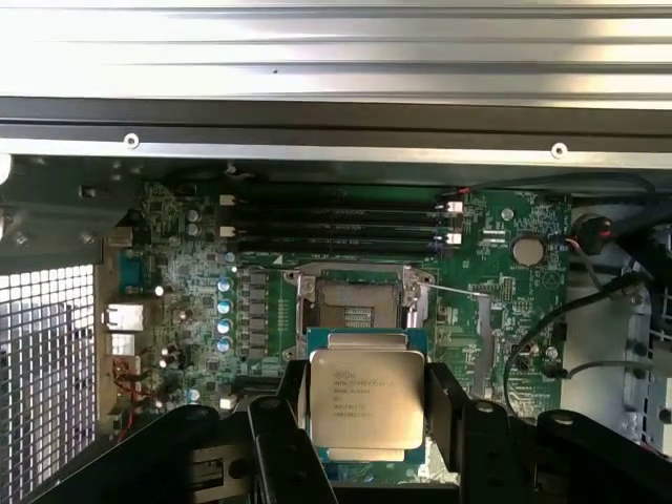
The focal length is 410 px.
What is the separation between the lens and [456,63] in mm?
129

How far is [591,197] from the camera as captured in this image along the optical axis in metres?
0.296

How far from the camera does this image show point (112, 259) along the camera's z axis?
274 millimetres

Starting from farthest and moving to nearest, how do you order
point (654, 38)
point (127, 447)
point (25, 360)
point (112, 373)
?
1. point (112, 373)
2. point (25, 360)
3. point (654, 38)
4. point (127, 447)

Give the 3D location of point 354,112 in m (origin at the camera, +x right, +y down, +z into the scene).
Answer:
(0.006, -0.046, 0.131)

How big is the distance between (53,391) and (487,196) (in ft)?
0.943

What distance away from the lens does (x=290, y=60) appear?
131 millimetres

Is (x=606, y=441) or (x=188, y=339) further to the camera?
(x=188, y=339)

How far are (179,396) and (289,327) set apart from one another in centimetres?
9.6

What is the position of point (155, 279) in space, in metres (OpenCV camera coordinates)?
(-0.128, 0.016, 0.294)

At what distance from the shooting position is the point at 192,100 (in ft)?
0.434

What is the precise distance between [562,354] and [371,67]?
0.252m

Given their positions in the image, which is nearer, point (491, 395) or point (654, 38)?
point (654, 38)

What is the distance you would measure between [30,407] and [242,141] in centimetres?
17.8

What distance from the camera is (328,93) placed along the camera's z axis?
0.132m

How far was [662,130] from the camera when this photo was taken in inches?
5.12

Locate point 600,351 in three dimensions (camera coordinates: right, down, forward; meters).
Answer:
(0.195, 0.070, 0.301)

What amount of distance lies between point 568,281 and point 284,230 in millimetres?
210

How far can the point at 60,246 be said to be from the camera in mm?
203

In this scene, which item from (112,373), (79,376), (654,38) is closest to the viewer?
(654,38)

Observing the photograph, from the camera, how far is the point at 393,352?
139 mm

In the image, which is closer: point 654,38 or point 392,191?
point 654,38

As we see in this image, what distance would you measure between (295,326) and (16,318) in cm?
15.8
